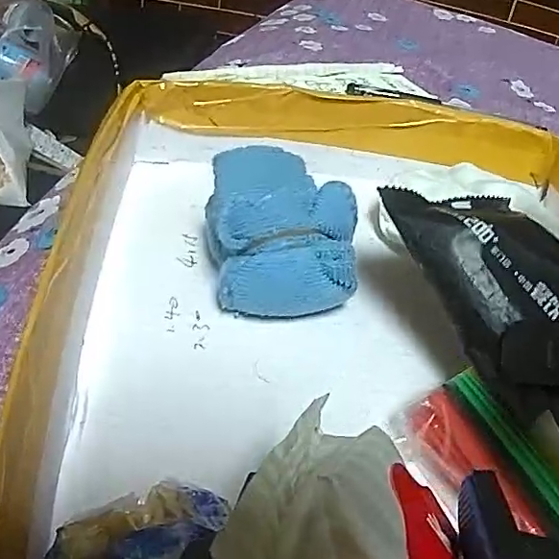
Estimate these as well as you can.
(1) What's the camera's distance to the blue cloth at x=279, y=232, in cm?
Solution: ~19.3 cm
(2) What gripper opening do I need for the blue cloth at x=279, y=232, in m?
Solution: ~0.050 m
